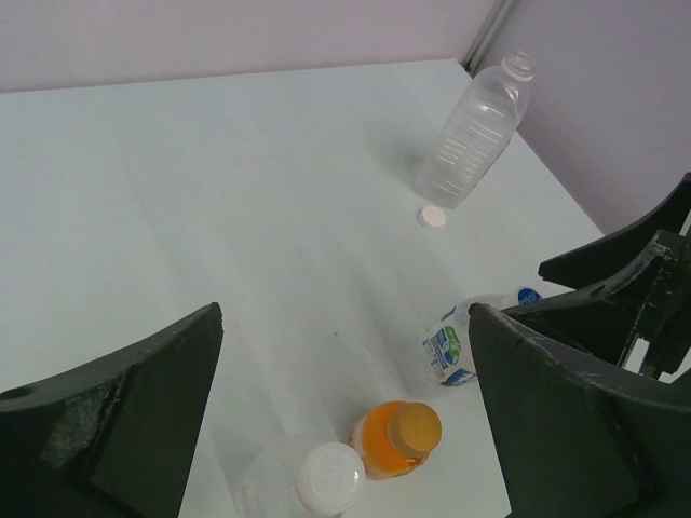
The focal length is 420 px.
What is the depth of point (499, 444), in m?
0.12
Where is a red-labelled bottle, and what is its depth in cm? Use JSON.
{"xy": [382, 444], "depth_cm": 35.7}
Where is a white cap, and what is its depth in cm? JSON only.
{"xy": [330, 477], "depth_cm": 20.9}
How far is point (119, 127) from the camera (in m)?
0.56
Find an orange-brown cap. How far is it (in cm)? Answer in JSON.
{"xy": [415, 428], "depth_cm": 34.1}
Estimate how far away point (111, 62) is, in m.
0.57
